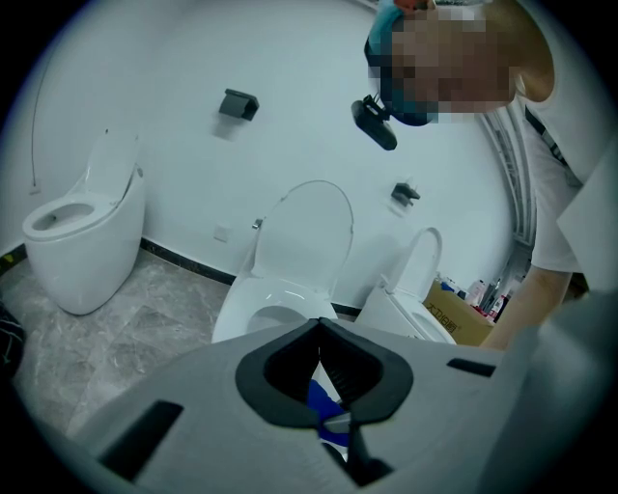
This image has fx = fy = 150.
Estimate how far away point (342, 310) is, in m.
1.150
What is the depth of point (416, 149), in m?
0.770
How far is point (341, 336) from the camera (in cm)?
7.4
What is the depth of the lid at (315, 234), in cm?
57.4
